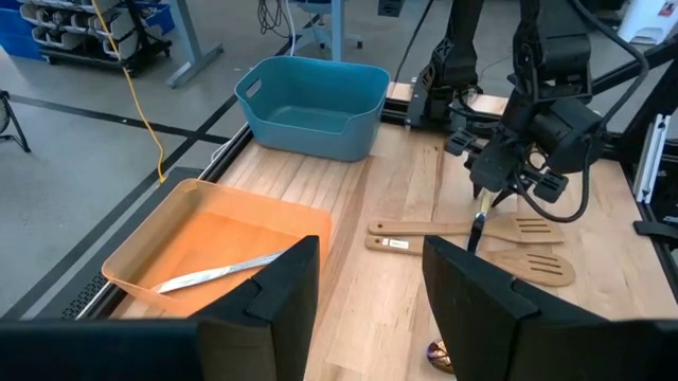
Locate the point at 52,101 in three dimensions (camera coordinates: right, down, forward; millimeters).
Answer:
(-2092, -670, 2451)

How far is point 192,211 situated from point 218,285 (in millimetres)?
149

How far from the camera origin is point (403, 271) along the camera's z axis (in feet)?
1.630

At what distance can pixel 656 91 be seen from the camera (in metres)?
0.574

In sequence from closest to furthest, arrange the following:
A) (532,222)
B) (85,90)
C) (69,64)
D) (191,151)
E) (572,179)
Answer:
(532,222)
(572,179)
(191,151)
(85,90)
(69,64)

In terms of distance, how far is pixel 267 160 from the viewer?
0.675 m

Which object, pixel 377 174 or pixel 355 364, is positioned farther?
pixel 377 174

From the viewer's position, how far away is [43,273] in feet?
4.821

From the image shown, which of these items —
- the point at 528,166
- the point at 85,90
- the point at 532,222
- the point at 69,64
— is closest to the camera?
the point at 528,166

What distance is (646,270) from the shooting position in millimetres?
495

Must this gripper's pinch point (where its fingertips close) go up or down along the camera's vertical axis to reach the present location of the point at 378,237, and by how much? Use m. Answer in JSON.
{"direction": "down", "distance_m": 0.050}

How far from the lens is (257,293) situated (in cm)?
6.8

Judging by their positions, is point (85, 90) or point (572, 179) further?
point (85, 90)

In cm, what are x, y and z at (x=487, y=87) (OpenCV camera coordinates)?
(109.8, -80.0, 256.5)

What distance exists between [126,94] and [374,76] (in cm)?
250.9

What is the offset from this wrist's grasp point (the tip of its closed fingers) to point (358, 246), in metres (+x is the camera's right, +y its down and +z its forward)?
(0.016, 0.062, 0.420)

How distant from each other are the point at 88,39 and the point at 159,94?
786mm

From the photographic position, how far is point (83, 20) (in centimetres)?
248.7

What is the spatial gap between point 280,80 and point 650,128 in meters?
0.707

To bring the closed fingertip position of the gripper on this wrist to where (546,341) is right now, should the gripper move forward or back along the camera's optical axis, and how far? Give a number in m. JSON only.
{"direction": "back", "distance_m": 0.057}

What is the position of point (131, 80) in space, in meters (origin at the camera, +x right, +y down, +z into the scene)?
(-1.638, -0.880, 2.650)

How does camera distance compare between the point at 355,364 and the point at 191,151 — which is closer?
the point at 355,364

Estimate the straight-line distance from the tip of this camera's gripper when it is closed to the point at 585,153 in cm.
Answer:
41.3

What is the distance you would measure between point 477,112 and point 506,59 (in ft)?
8.557

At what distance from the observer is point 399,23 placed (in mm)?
3356

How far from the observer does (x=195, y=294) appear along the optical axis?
47.2 cm

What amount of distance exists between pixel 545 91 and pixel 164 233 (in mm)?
558
